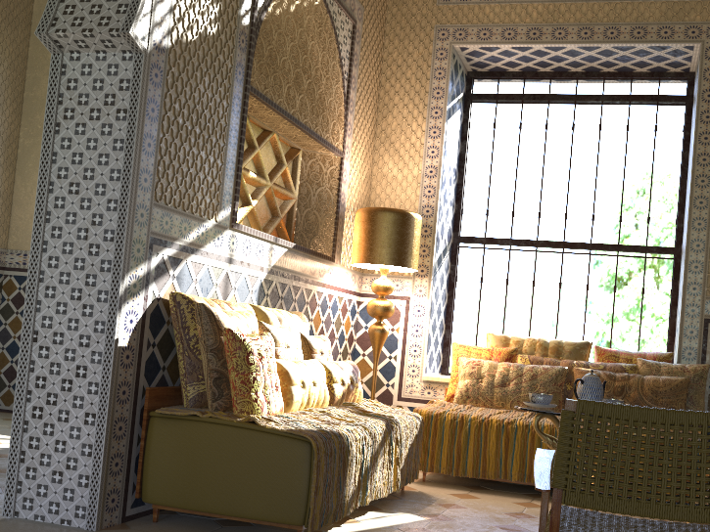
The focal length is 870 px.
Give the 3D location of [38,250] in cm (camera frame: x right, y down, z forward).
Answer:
(-208, -9, 584)

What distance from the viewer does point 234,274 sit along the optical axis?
23.7 feet

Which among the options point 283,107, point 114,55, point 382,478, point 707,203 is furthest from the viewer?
point 707,203

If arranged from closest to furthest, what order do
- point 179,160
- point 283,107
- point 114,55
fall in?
point 114,55 → point 179,160 → point 283,107

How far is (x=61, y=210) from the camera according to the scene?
5.85m

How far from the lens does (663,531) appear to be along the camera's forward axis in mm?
3635

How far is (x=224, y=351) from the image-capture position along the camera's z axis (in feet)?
19.9

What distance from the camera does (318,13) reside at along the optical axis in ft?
28.3

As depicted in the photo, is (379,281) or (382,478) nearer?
(382,478)

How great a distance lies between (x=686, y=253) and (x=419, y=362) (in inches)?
127

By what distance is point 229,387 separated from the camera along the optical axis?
6.02 m

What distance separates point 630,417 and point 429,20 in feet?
26.6

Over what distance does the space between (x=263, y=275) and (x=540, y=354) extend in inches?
133

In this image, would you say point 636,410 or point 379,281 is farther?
point 379,281

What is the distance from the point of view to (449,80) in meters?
10.4

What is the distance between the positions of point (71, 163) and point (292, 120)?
8.80 feet

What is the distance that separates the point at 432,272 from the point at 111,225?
5.10m

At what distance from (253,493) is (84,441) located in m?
1.12

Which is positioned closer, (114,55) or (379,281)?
(114,55)

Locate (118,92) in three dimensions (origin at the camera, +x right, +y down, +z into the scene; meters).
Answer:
(-1.54, -1.13, 5.81)

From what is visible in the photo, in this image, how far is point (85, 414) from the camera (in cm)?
563

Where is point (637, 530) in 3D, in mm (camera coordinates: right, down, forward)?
(1216, 1143, 3631)

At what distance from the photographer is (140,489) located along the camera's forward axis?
589 centimetres
